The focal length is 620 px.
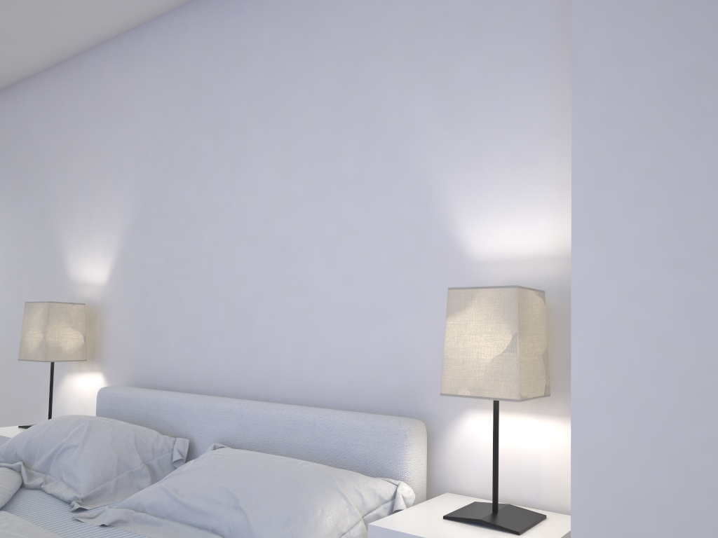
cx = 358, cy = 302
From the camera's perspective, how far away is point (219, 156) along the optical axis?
8.33ft

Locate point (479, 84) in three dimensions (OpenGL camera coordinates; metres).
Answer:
(0.36, 0.65, -1.85)

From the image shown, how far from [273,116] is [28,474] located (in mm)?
1588

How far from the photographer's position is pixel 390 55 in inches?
80.9

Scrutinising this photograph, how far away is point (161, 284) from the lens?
8.92 feet

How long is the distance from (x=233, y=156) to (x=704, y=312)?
184 centimetres

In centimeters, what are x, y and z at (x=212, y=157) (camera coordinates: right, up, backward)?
(-60, 60, -256)

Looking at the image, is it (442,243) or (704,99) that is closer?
(704,99)

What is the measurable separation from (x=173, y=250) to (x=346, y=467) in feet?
4.38

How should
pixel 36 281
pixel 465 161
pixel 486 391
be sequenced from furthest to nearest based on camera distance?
pixel 36 281, pixel 465 161, pixel 486 391

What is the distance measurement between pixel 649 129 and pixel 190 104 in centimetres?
198

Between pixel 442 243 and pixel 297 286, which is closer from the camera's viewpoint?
pixel 442 243

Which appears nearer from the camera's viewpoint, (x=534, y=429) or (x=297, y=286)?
(x=534, y=429)

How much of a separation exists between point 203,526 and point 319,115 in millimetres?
1418

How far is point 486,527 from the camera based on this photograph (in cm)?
150

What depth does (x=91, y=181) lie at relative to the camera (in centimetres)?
310

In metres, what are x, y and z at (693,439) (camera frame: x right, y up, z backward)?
(0.65, -0.27, -1.20)

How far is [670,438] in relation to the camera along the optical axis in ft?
4.02

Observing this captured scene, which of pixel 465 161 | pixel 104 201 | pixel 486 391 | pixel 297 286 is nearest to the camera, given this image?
pixel 486 391

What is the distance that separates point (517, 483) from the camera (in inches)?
67.6

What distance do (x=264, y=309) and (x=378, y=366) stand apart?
0.56 m

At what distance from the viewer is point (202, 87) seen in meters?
2.63

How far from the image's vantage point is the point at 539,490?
1.68m
